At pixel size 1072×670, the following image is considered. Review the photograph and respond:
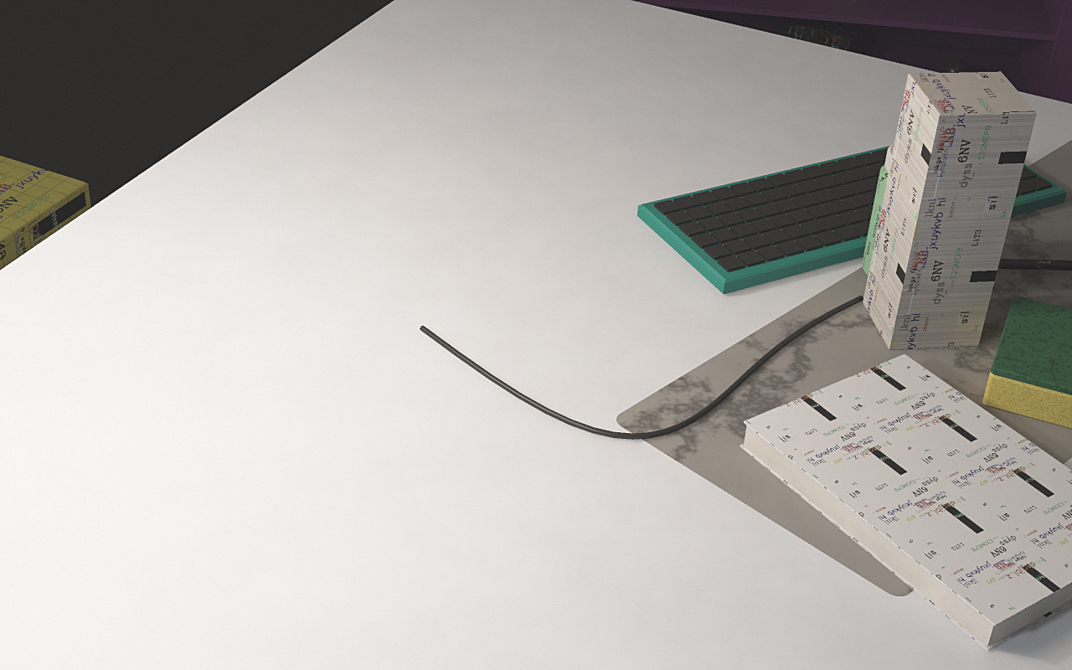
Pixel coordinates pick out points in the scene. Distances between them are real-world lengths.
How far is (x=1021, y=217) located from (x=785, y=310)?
27.5cm

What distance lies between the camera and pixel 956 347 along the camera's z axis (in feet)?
4.03

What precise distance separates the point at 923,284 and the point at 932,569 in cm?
27.0

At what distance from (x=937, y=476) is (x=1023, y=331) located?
0.596 feet

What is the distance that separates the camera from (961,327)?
47.94 inches

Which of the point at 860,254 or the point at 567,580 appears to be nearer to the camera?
the point at 567,580

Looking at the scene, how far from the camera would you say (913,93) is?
115.1 centimetres

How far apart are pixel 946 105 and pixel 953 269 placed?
5.12 inches

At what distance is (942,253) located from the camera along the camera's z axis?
1.18 meters

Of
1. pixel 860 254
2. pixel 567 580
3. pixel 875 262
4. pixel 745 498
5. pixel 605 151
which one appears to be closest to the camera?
pixel 567 580

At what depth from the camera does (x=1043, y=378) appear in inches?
44.90

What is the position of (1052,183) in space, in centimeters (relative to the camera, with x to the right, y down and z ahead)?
(45.1, -13.2, 141.9)

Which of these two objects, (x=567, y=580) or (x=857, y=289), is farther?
(x=857, y=289)

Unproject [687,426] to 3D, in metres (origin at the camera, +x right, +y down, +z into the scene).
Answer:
(0.105, 0.064, 1.131)

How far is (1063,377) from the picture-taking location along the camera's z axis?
114.3 centimetres

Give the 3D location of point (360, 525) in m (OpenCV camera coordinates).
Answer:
(-0.111, 0.121, 1.031)

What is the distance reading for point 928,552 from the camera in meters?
1.00

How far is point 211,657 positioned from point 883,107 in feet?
2.98

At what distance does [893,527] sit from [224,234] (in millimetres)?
592

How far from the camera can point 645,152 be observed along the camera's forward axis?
1.46 metres

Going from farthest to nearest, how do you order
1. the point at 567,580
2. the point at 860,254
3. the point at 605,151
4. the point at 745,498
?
the point at 605,151 → the point at 860,254 → the point at 745,498 → the point at 567,580

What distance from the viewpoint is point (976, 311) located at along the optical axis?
121.1 centimetres
